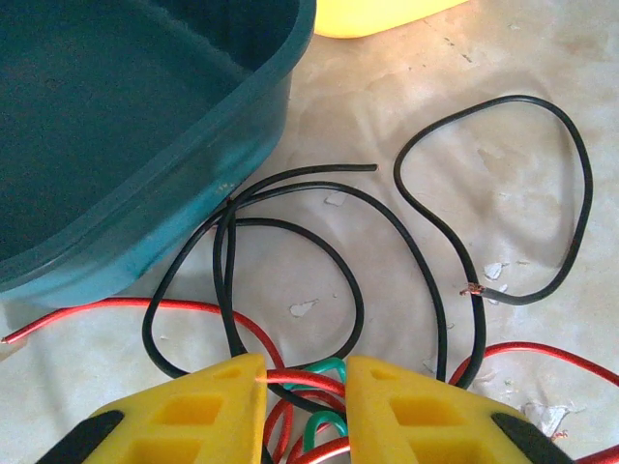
less depth (the spot at (255, 108) vs the spot at (401, 419)) = The spot at (401, 419).
depth reading for the spot at (113, 447) = 5.5 cm.
true distance the spot at (280, 244) to the spot at (113, 447) = 11.0 cm.
